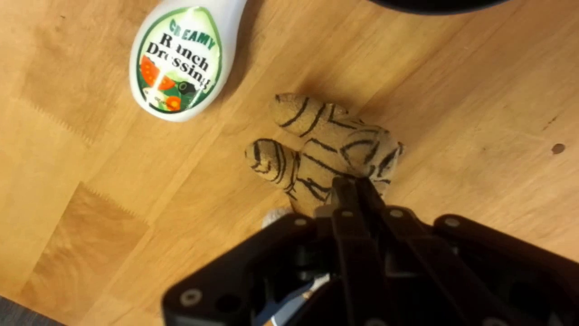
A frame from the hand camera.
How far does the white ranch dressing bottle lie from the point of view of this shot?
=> 8.2in.
